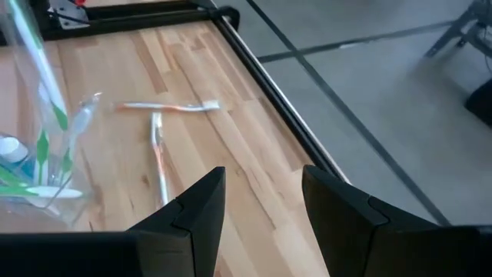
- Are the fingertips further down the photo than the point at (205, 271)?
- no
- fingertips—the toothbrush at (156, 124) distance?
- roughly 36.4 centimeters
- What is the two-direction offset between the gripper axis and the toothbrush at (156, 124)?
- 16.2 centimeters to the left, then 7.7 centimeters down
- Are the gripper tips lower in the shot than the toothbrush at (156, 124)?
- yes
